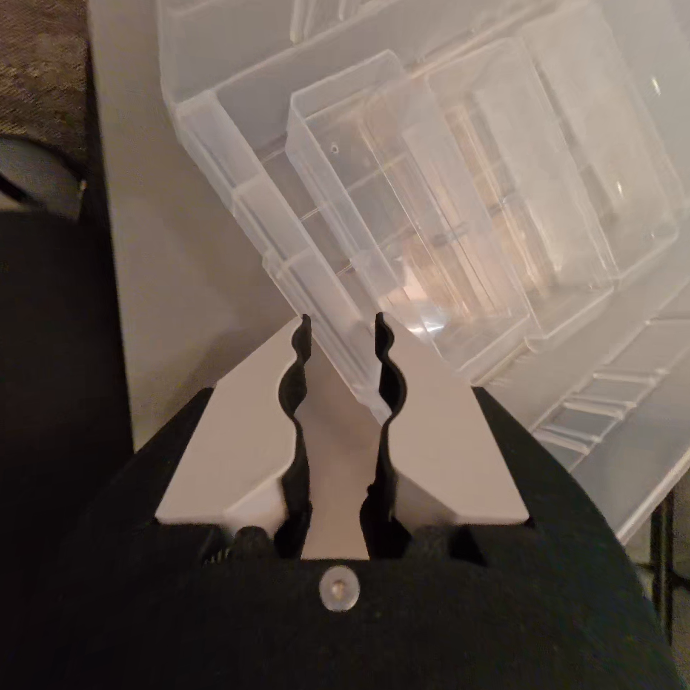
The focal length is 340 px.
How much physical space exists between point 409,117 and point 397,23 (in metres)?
0.04

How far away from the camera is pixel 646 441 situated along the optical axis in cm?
13.2

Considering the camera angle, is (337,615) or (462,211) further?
(462,211)

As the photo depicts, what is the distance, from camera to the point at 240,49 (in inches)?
4.72

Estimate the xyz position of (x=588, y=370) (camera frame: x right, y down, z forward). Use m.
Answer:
(0.127, 0.013, 0.179)

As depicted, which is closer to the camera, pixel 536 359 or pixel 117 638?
pixel 117 638

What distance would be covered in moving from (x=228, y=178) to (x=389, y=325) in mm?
76

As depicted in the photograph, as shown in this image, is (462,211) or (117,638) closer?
(117,638)

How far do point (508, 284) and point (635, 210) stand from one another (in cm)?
11.7

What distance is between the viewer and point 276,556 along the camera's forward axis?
5.6 centimetres

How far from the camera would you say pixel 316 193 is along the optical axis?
176 mm

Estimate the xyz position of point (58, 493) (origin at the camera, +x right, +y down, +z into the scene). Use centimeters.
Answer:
(-12.8, 6.6, 15.1)

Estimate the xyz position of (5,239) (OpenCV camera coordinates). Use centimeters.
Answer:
(-16.0, -5.0, 16.2)

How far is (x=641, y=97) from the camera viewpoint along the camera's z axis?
0.23m

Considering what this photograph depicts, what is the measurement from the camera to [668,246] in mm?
237

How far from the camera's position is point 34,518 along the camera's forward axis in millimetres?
148

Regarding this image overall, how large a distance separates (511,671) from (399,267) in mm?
173

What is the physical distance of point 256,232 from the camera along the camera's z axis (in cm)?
12.7

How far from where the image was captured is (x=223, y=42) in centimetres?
11.3

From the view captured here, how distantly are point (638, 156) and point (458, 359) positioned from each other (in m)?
0.20
